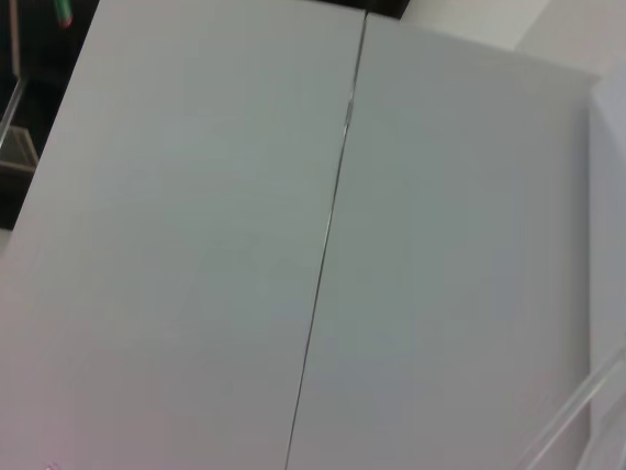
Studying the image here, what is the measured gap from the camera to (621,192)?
88.4 cm

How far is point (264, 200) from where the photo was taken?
2.834 feet

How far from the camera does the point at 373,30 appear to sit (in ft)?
3.28

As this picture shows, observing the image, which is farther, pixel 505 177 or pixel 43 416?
pixel 505 177

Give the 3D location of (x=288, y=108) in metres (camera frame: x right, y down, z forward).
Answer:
(-0.034, -0.176, 0.921)

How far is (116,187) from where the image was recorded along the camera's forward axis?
2.733ft

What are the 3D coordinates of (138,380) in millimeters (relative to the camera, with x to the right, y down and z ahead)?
(-196, 164, 751)

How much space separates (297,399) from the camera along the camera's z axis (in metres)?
0.78

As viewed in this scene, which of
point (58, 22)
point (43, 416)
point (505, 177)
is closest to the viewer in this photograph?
point (43, 416)

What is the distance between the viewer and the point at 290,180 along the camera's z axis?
88.0 cm

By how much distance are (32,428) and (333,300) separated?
0.36 metres

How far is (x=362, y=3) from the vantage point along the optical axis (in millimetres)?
2633

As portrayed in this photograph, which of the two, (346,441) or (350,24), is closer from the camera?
(346,441)

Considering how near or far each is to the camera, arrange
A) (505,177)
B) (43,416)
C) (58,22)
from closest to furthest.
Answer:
(43,416) → (505,177) → (58,22)

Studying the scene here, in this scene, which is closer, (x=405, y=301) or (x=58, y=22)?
(x=405, y=301)

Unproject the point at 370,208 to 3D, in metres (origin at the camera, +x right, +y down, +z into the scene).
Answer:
(0.077, -0.036, 0.889)

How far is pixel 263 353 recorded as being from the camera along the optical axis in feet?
2.58

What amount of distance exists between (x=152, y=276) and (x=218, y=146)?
0.20 m

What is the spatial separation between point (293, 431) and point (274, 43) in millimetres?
535

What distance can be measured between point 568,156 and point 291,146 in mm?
419

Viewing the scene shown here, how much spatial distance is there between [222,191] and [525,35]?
921mm

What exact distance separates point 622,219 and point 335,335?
0.40m

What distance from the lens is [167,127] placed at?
87.7cm
